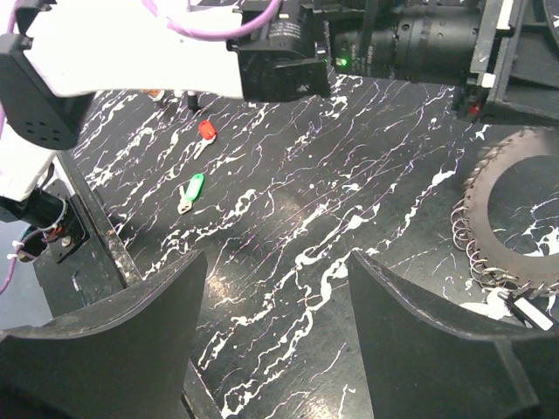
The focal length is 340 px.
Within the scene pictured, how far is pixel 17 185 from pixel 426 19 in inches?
21.34

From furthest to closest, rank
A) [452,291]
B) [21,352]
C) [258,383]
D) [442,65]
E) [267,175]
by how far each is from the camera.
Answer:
[267,175], [258,383], [452,291], [442,65], [21,352]

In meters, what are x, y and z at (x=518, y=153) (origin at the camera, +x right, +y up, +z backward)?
(0.227, 0.057, -0.323)

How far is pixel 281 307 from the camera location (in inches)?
15.44

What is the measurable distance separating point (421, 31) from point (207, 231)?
349 millimetres

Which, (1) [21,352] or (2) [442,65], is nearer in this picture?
(1) [21,352]

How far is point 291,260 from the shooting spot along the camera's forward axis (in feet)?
1.359

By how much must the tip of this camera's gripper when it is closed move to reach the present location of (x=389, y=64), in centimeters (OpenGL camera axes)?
(8.9, 13.8, -12.2)

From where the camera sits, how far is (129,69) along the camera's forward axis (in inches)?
11.57

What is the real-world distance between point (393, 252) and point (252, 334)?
18.3cm

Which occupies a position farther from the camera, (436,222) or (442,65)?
(436,222)

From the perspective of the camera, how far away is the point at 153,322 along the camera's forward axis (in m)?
0.088

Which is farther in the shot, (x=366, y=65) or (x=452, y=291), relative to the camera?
(x=452, y=291)

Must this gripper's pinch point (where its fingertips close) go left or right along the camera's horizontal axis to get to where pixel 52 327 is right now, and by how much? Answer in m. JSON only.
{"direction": "left", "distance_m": 0.043}

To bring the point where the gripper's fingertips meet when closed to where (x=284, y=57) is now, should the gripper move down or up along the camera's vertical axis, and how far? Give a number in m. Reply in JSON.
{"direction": "up", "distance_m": 0.143}

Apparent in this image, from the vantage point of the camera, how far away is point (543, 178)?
349 millimetres

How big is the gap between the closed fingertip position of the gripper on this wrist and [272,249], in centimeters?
28.3

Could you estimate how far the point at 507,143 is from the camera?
330mm

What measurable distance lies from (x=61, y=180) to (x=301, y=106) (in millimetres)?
503

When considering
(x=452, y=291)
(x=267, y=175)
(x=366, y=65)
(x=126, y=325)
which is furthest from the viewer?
(x=267, y=175)

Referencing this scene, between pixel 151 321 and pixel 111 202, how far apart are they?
0.570m

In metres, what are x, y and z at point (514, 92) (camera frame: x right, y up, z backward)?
(0.172, 0.089, -0.248)

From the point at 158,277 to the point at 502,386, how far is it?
0.092m

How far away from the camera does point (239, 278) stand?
0.430 metres

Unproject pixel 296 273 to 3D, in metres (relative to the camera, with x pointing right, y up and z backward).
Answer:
(0.020, -0.071, -0.404)

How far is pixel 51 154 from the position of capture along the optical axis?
426mm

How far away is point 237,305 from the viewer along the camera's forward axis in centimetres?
41.4
